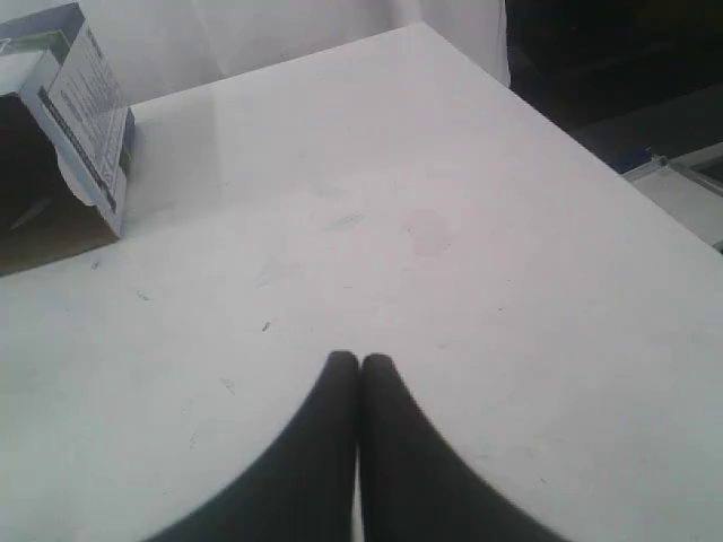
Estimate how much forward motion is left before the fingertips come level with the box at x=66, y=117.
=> 33.8cm
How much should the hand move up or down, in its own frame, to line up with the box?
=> Up 1.4cm
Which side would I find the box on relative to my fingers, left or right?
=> Left
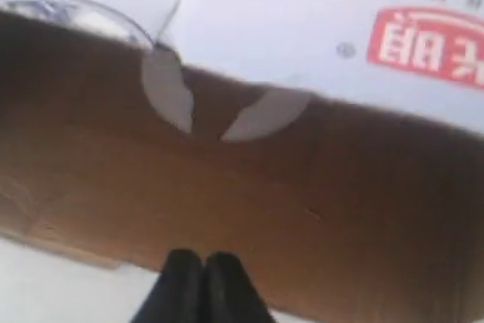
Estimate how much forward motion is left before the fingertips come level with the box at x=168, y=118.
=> 15.5cm
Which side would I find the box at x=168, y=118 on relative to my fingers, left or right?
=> Left
